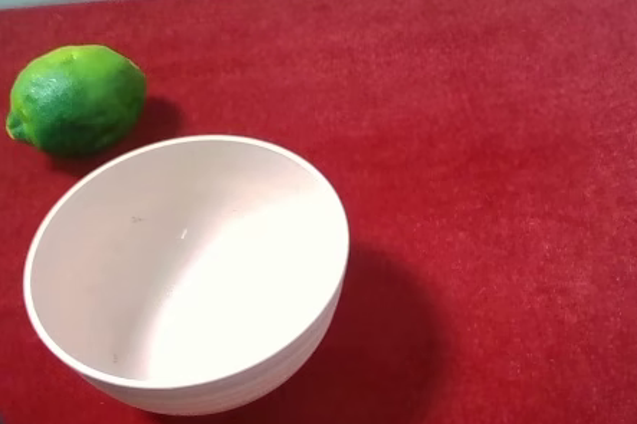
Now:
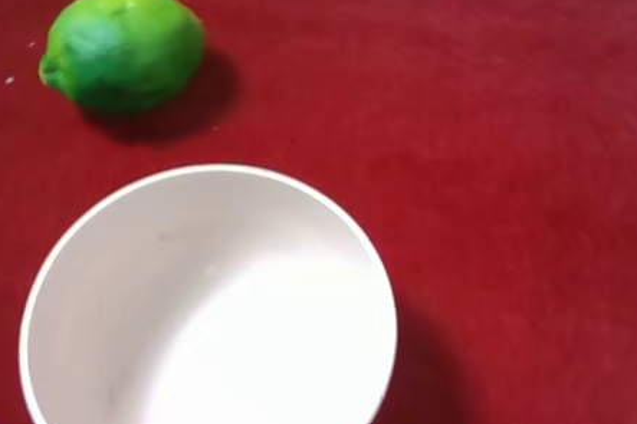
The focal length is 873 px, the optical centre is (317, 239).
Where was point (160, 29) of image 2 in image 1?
[104, 69]
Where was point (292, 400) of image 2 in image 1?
[274, 330]
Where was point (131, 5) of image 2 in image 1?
[77, 55]
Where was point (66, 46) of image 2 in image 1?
[26, 97]
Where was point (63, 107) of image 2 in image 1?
[32, 162]
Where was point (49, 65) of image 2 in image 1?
[14, 120]
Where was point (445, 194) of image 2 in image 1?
[375, 157]
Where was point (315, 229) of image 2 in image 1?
[264, 182]
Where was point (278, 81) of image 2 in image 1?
[215, 107]
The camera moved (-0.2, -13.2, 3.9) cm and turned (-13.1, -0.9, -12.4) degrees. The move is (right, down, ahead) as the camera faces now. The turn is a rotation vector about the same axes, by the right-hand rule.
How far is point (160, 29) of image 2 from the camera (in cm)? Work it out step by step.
In image 1: (104, 69)
Lens distortion: small
With the camera's turn undone = (104, 69) rotated by (13.1, 0.9, 12.4) degrees = (169, -195)
Shift in y = -195 − 29 = -224 px
Pixels from centre = -195 − 239 = -434 px
Depth = (focal length × move down − pixels from centre × move ahead) / shift = (873 × (-13.2) − (-434) × 3.9) / (-224) = (-11523.6 − (-1692.6)) / (-224) = -9831 / (-224) = 43.9 cm
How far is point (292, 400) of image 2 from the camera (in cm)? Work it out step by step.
In image 1: (274, 330)
Lens distortion: small
With the camera's turn undone = (274, 330) rotated by (13.1, 0.9, 12.4) degrees = (291, 121)
Shift in y = 121 − 400 = -279 px
Pixels from centre = 121 − 239 = -118 px
Depth = (focal length × move down − pixels from centre × move ahead) / shift = (873 × (-13.2) − (-118) × 3.9) / (-279) = (-11523.6 − (-460.2)) / (-279) = -11063.4 / (-279) = 39.7 cm
